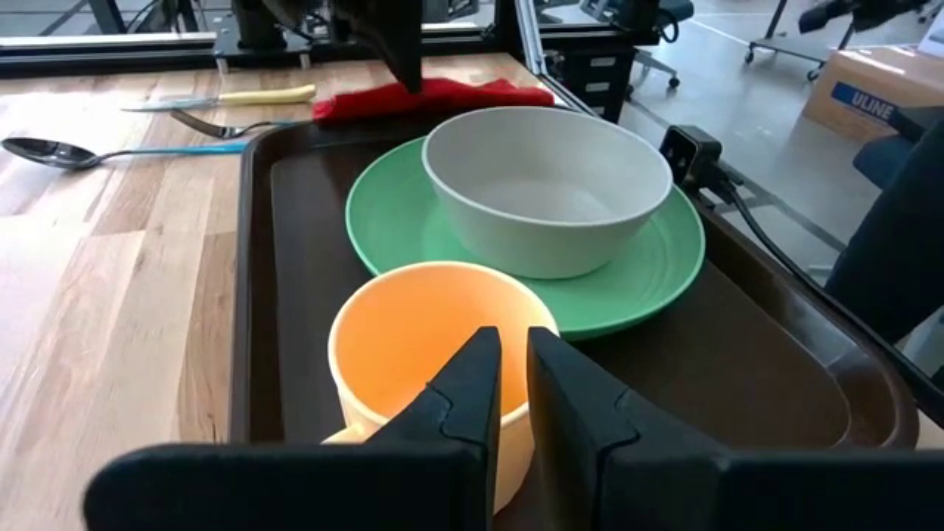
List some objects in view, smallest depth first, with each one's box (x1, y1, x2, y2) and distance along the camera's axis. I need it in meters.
1. orange cup: [324, 261, 558, 512], 0.216 m
2. brown tray: [230, 117, 917, 530], 0.299 m
3. green plate: [345, 139, 705, 339], 0.371 m
4. white bowl: [422, 108, 673, 279], 0.413 m
5. spoon with blue handle: [0, 137, 246, 171], 0.435 m
6. knife with yellow handle: [122, 84, 316, 111], 0.576 m
7. cardboard box: [802, 47, 944, 142], 2.702 m

